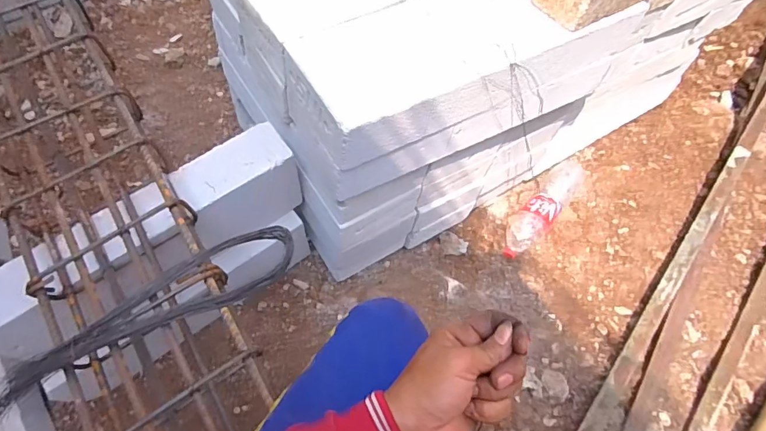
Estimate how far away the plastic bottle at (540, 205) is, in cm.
123.7
